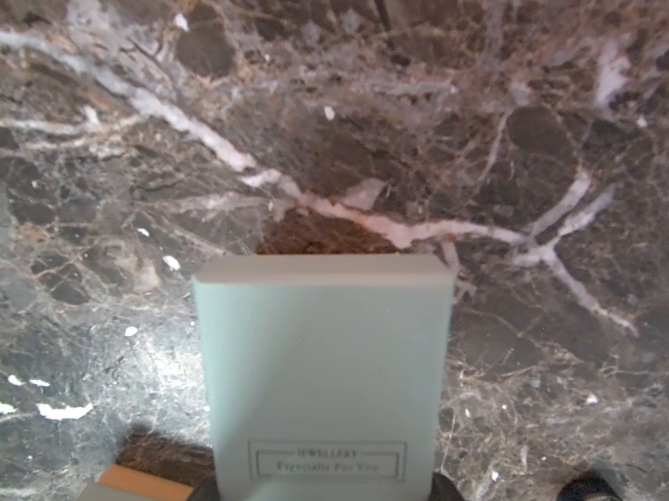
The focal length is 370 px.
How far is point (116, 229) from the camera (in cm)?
12.0
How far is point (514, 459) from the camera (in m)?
0.144
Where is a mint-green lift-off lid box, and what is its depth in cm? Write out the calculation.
Position in the image: (322, 332)
Endpoints: (210, 424), (436, 424)
Size in the image = 436 − 210 = 226 px
Actual size ≈ 5.0 cm
Depth = focal length × actual size / size in the image = 370 × 5.0 / 226 = 8.2 cm
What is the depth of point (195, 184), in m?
0.115
